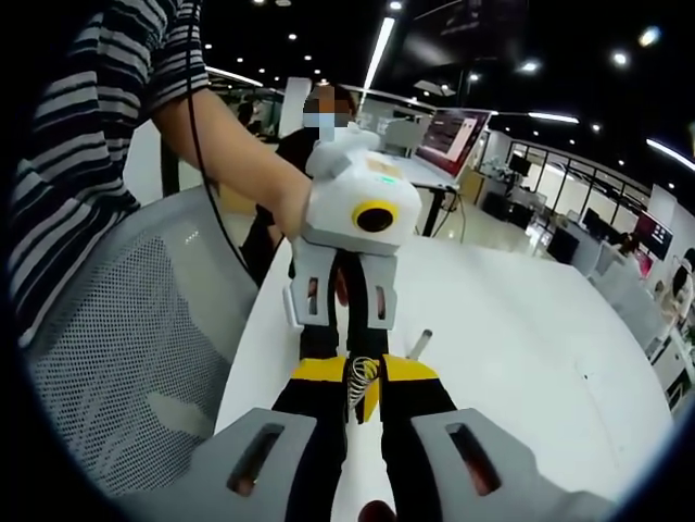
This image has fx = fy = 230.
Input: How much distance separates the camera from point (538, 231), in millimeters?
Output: 3862 millimeters.
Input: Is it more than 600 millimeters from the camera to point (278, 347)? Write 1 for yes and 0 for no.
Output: 0
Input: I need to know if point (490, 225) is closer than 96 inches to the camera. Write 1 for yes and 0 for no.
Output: 0
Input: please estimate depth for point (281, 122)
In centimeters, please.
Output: 474.1 centimeters.
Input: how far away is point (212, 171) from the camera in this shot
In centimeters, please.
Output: 20.6 centimeters.
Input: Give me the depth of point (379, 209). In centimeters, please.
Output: 13.3 centimeters.
